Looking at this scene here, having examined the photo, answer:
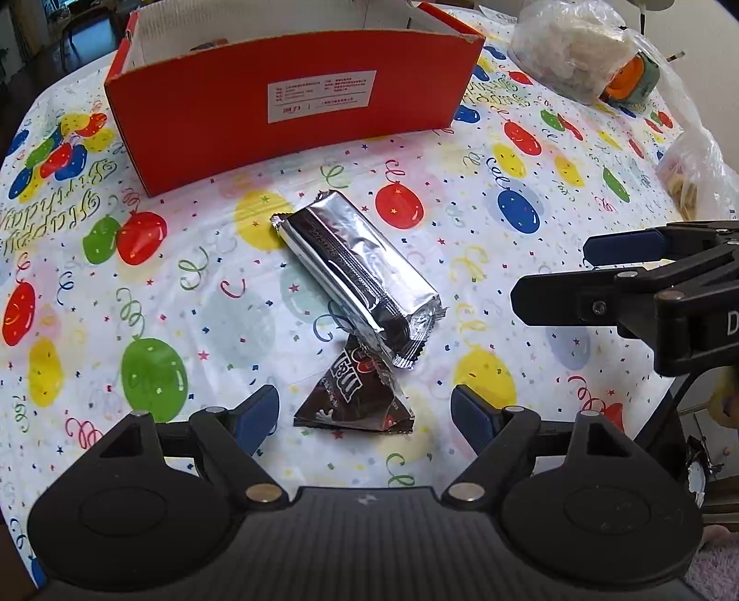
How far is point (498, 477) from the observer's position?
0.06m

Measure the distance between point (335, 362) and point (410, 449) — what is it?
0.06 meters

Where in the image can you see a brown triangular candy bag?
[358,400]

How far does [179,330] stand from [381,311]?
0.394ft

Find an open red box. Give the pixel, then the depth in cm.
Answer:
(296, 102), 20.8 cm

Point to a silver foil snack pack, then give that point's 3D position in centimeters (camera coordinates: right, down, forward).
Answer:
(358, 273), at (-0.4, -2.0, 19.6)

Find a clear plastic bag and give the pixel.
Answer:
(571, 46)

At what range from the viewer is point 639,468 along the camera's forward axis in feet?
0.17

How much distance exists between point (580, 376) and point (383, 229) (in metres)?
0.18

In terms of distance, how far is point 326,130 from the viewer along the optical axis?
0.25 m

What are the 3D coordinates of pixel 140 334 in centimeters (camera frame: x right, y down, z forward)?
(-13.7, 1.6, 17.9)

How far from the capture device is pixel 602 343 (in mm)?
227

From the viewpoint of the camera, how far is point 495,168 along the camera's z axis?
0.29m

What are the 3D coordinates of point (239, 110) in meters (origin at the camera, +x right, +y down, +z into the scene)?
(-0.084, -0.131, 0.192)

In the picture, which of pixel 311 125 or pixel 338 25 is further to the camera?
pixel 338 25

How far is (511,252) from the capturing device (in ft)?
0.81

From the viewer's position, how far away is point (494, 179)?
11.04 inches

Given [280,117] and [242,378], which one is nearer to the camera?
[242,378]

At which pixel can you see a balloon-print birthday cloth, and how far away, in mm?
[462, 153], 287 mm

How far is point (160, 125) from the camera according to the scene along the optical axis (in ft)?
0.56

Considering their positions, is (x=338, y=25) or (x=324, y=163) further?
(x=338, y=25)

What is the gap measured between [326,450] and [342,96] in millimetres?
236
